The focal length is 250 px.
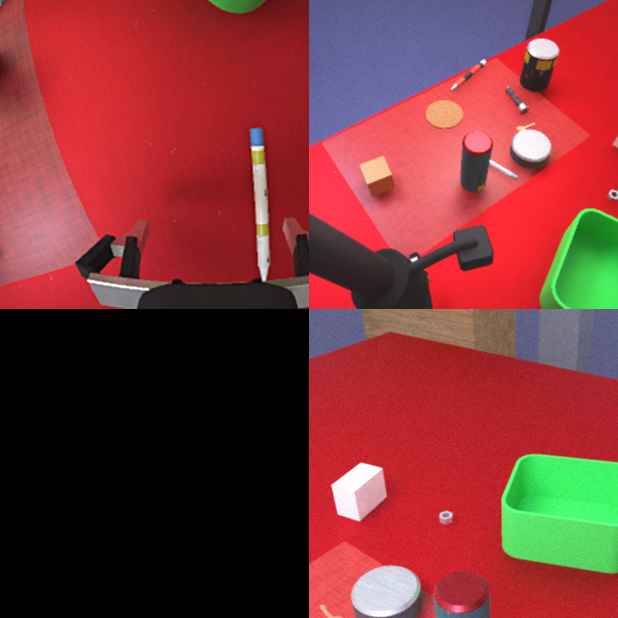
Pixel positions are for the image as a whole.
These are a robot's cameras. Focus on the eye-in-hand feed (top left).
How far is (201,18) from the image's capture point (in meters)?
0.191

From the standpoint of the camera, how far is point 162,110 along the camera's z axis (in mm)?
198

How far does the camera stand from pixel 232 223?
19.7 cm

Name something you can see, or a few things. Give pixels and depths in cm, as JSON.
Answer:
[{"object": "pen", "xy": [261, 199], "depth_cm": 18.3}]

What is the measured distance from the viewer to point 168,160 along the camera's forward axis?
0.199 meters

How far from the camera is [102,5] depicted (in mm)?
200

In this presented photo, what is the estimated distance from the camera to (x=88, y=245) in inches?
8.27

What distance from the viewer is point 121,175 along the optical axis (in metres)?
0.204
